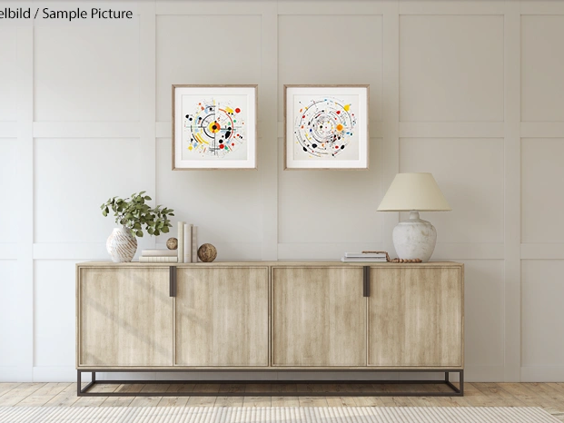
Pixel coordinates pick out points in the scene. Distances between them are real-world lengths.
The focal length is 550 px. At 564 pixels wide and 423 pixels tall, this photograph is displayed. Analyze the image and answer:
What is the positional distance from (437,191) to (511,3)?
1427mm

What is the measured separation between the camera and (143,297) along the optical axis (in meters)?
3.12

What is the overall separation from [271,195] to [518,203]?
161 cm

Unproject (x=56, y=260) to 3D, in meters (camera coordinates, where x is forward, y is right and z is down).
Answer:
(3.53, -1.47, 0.32)

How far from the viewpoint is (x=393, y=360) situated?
3.14 metres

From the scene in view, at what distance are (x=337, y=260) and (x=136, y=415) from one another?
150 centimetres

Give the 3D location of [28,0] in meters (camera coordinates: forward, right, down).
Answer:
(3.55, -1.67, -1.39)

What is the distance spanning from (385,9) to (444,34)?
0.42 m

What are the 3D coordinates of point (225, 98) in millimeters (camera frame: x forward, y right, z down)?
(3424, -354, -711)

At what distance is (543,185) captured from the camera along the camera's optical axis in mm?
3616

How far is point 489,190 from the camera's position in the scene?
360 centimetres

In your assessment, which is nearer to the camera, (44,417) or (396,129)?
(44,417)

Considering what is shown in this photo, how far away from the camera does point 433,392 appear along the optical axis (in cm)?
331

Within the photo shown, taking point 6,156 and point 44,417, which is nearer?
point 44,417

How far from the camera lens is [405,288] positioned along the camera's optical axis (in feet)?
10.4

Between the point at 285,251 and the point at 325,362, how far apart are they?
767 millimetres

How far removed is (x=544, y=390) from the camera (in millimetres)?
3407

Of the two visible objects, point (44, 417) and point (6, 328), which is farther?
point (6, 328)

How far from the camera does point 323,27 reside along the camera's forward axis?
3.59 m

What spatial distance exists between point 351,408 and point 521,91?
2306 millimetres

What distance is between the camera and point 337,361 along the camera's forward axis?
3.14m
